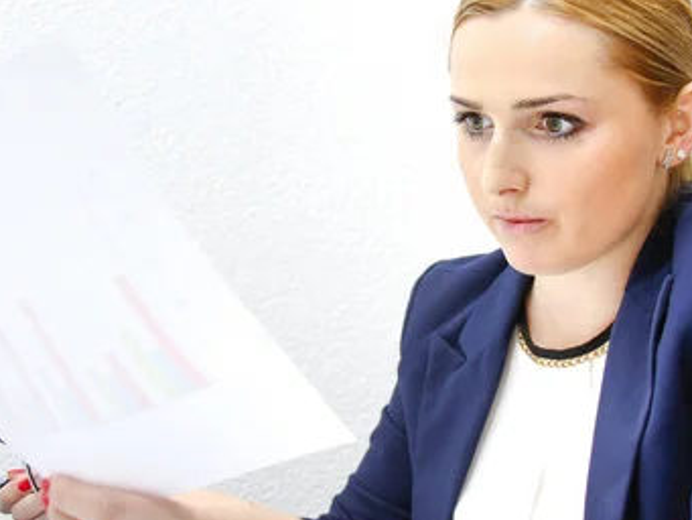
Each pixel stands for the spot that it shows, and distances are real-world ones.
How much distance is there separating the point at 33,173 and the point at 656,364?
632 millimetres

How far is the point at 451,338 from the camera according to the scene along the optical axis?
1322 mm

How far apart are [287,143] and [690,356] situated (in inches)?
29.2

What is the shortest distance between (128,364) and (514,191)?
0.58m

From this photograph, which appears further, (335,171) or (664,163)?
(335,171)

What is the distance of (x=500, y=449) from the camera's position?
1.22m

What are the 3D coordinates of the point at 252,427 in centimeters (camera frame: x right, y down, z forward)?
(-4, 7, 60)

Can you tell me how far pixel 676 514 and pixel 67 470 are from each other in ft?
1.81

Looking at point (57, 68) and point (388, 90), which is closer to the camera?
point (57, 68)

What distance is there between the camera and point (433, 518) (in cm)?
122

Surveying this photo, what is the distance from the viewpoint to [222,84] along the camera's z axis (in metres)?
1.64

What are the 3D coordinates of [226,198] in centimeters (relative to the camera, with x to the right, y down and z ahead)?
(-14, -7, 163)

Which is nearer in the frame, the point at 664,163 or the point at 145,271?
the point at 145,271

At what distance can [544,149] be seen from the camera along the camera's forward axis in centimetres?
110

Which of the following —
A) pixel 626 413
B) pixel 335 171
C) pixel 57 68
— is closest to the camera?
pixel 57 68

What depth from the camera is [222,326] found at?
0.57 meters

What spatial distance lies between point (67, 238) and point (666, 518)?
2.05ft

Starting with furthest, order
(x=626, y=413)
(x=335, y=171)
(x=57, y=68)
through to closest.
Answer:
(x=335, y=171) → (x=626, y=413) → (x=57, y=68)

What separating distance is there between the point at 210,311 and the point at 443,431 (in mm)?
717

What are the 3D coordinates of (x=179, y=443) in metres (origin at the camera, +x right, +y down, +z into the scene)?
(-0.08, 0.08, 0.62)

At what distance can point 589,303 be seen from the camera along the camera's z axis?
1214 mm

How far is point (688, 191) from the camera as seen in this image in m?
1.22

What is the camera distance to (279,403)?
60cm
